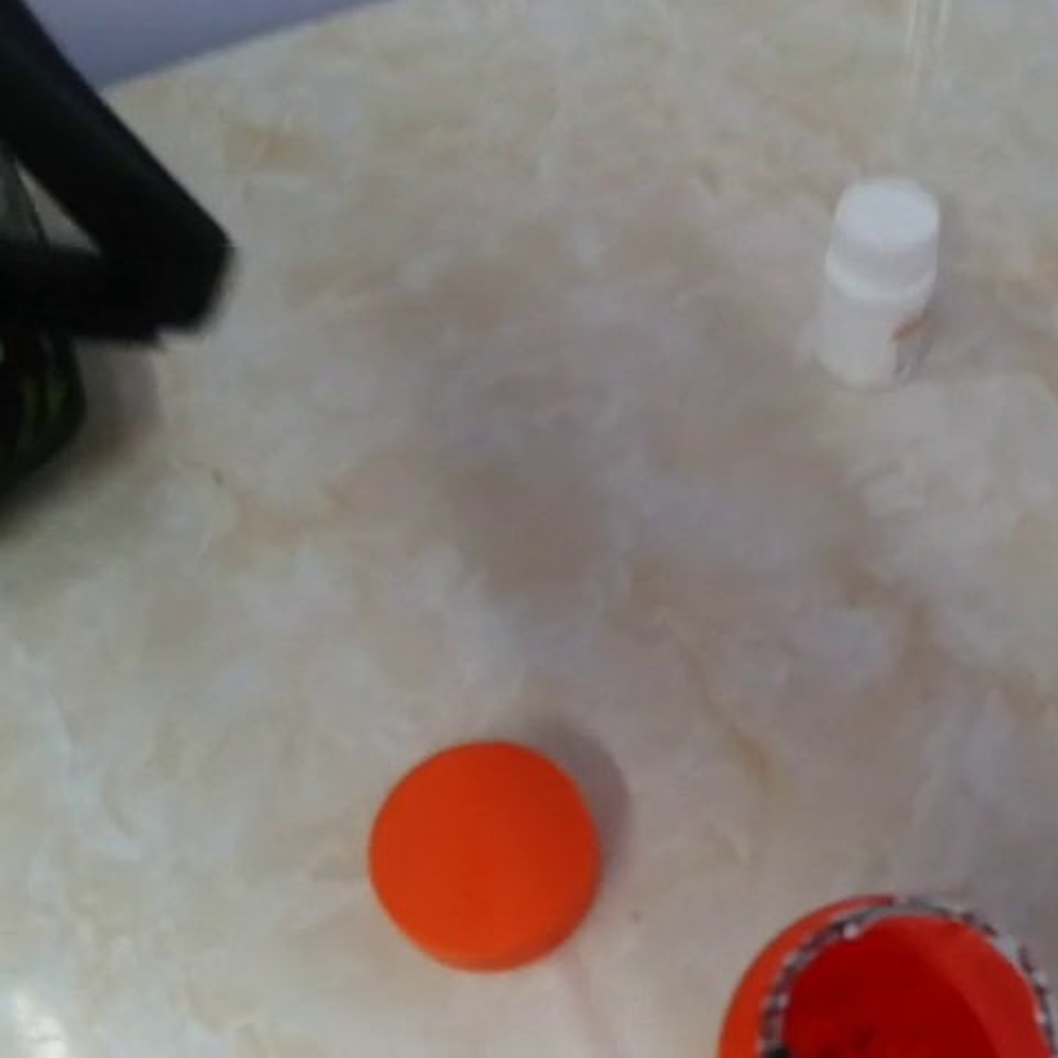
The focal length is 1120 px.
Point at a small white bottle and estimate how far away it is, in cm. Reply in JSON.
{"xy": [884, 252], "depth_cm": 30.2}
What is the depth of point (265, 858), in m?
0.260
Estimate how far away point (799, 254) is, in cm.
38.2
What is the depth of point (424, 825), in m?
0.247
